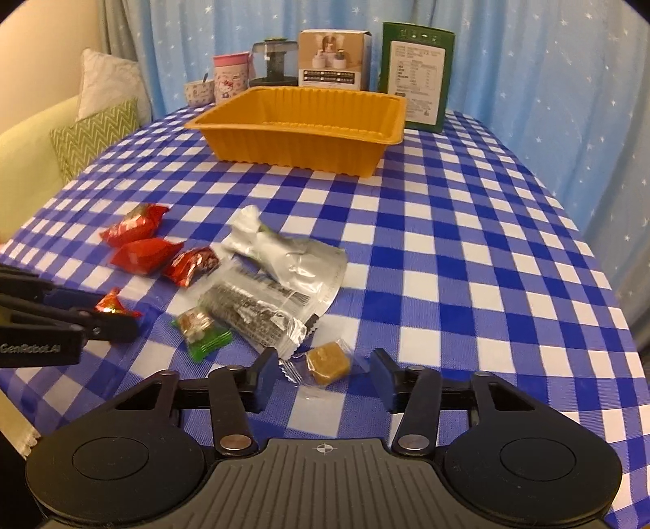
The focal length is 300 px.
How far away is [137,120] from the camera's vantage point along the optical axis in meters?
1.035

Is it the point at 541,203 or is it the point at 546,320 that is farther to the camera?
the point at 541,203

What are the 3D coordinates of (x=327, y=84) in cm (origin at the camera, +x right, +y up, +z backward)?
(0.8, 40.9, -53.5)

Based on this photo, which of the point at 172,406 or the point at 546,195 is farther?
the point at 546,195

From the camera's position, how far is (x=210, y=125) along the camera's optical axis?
323 mm

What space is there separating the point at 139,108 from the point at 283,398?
4.916 feet

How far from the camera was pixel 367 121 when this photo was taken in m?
0.443

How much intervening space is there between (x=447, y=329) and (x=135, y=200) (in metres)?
0.374

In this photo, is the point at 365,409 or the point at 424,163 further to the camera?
the point at 424,163

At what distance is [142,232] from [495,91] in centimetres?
86.9

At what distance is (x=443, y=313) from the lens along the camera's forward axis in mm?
208

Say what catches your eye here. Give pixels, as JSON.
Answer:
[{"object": "clear-wrapped brown candy", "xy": [327, 363]}]

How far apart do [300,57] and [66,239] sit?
0.545 meters

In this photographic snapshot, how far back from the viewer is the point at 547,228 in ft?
0.966

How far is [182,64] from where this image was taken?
0.956m

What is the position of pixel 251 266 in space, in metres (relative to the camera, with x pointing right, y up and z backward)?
(-0.058, 0.013, -0.240)

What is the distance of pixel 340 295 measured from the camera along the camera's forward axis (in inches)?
8.65

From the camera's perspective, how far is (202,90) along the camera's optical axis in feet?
2.071
